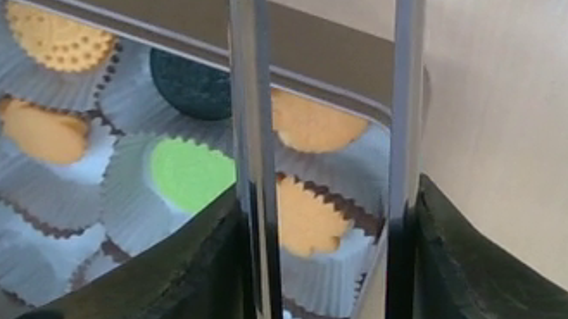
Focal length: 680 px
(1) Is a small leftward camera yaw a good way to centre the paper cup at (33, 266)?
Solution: yes
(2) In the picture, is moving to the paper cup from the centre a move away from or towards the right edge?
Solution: away from
